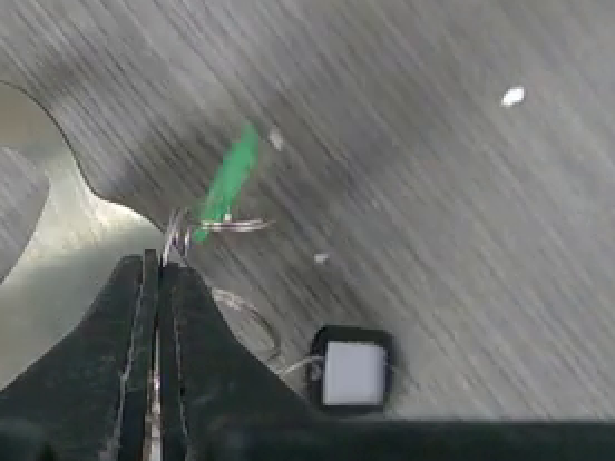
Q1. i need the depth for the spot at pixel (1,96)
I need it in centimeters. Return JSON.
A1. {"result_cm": 22.1}

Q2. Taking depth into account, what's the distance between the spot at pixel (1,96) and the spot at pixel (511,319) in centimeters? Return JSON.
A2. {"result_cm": 14.5}

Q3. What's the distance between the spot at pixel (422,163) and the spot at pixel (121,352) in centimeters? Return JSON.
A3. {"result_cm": 14.0}

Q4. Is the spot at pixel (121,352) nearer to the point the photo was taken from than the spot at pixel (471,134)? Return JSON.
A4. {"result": true}

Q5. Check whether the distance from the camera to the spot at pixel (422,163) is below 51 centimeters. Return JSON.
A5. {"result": true}

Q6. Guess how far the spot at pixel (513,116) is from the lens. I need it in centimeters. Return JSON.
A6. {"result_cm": 22.2}

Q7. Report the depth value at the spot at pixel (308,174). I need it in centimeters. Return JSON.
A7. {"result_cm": 22.7}

